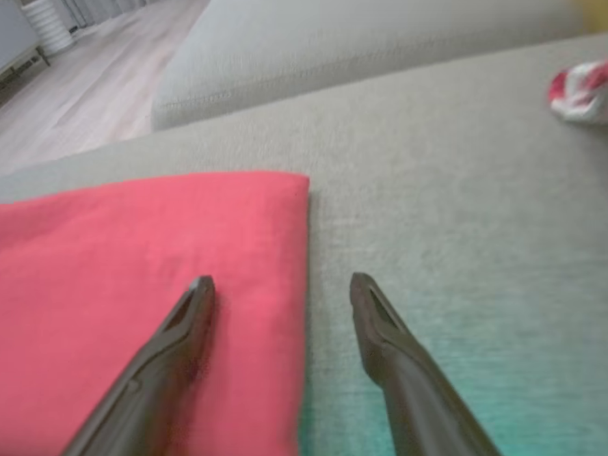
Input: The spot at pixel (x=248, y=9) vs the spot at pixel (x=367, y=311), which is nearer the lens?
Output: spot at pixel (x=367, y=311)
Input: The spot at pixel (x=533, y=348) vs the spot at pixel (x=334, y=160), which is nearer the lens?
Output: spot at pixel (x=533, y=348)
Input: Need depth of the spot at pixel (x=57, y=365) from the camera. Use cm.
Output: 8.9
Input: Tell me the distance from the camera to the spot at pixel (x=235, y=364). Use cm.
Output: 8.7
Input: What's the depth to the spot at pixel (x=202, y=411)? Use cm.
Output: 7.9
